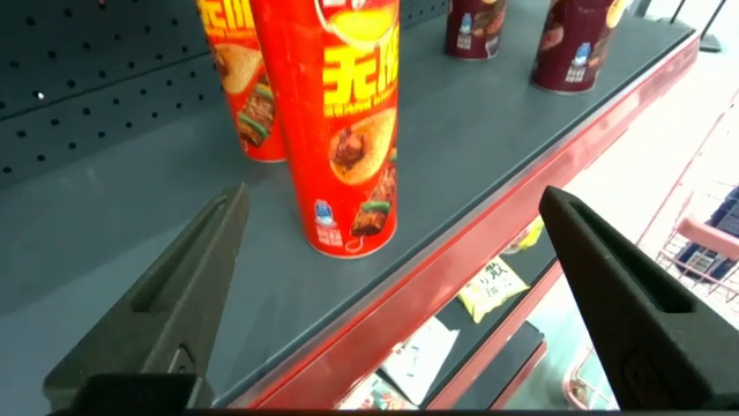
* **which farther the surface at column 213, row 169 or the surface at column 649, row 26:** surface at column 649, row 26
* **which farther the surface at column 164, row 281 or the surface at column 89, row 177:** surface at column 89, row 177
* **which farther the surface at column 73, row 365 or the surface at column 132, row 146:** surface at column 132, row 146
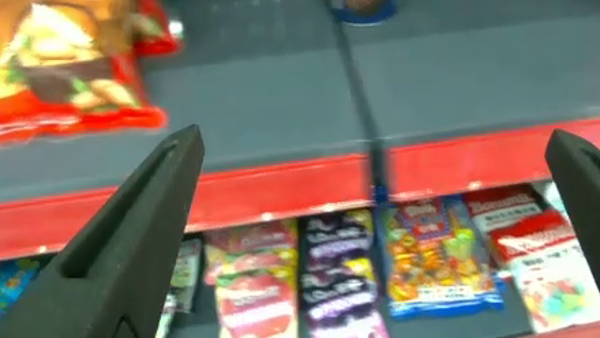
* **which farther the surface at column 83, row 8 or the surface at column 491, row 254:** surface at column 491, row 254
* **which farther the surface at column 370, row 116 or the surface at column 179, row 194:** surface at column 370, row 116
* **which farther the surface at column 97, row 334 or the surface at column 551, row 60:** surface at column 551, row 60
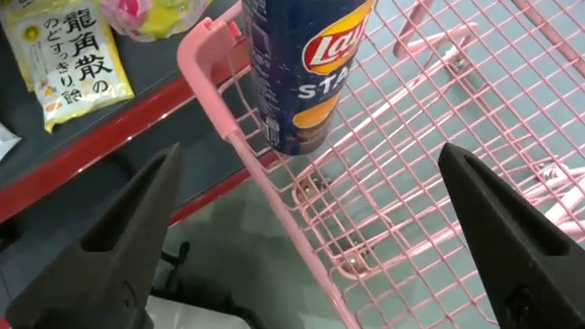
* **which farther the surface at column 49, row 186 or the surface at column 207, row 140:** surface at column 207, row 140
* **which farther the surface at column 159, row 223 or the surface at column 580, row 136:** surface at column 580, row 136
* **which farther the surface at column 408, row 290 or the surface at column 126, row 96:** surface at column 408, row 290
